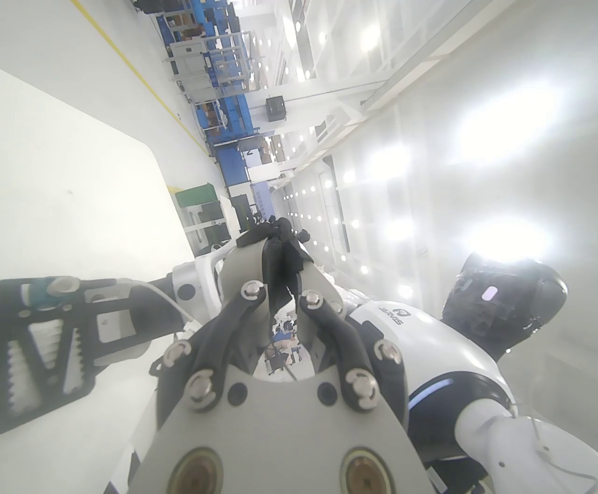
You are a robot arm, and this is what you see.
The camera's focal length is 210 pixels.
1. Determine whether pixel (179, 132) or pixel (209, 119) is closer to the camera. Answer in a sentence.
Pixel (179, 132) is closer to the camera.
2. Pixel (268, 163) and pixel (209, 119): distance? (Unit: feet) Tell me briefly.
Around 6.5 feet.
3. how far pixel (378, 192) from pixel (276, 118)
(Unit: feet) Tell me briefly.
About 10.2 feet, straight-line.
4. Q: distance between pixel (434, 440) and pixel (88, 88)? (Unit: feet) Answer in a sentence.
That's roughly 8.2 feet.
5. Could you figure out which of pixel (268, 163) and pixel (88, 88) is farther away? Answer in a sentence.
Pixel (268, 163), it's more distant.
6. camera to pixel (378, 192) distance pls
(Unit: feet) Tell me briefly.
Somewhere near 17.2 feet.
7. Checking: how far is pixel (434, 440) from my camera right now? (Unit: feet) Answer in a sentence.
I'd estimate 1.1 feet.
